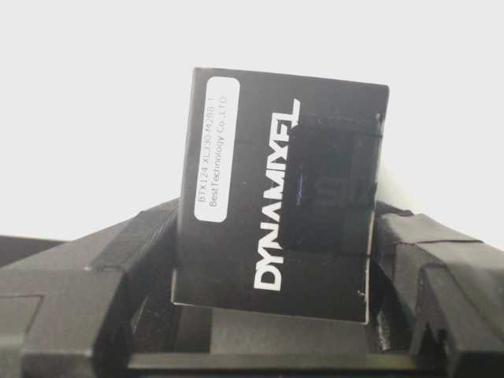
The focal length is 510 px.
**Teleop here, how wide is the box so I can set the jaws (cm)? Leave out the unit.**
4.8

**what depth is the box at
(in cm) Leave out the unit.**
12.6

